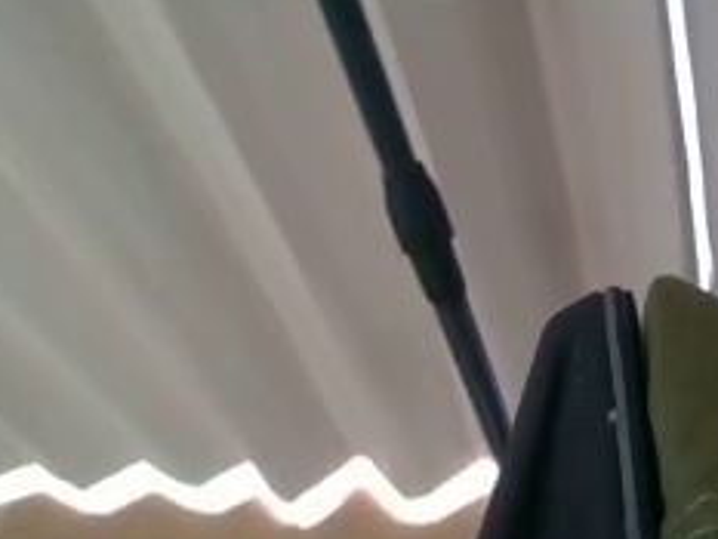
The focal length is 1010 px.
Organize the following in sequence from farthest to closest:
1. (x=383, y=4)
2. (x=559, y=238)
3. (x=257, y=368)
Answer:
(x=257, y=368) > (x=559, y=238) > (x=383, y=4)

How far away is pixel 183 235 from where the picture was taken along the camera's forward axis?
1102 mm

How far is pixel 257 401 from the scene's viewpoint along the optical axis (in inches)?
52.05

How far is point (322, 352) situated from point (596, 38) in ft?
1.790

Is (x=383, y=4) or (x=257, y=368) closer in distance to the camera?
(x=383, y=4)

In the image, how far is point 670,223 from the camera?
889 mm

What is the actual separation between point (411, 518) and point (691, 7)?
896mm

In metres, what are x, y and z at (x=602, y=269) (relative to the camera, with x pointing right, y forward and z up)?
(0.241, 1.001, 0.001)

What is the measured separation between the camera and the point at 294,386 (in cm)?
127.2

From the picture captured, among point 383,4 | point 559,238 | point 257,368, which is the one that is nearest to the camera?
point 383,4

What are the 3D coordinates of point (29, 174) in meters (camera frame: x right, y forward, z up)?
(-0.318, 1.083, 0.089)

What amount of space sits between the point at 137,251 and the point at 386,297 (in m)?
0.267

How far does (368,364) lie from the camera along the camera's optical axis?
1.193 metres

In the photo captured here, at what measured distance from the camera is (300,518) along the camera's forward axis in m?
1.473

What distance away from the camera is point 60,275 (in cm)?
120.2

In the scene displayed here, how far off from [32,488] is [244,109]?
3.157 feet

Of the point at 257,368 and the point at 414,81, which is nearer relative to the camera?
the point at 414,81

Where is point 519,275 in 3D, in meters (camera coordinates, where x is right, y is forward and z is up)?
(0.158, 1.007, -0.006)

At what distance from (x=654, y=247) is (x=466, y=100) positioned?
23.1 centimetres

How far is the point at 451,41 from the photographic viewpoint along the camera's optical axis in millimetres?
820

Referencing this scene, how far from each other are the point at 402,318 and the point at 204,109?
31.2 centimetres

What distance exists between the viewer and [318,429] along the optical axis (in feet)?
4.382
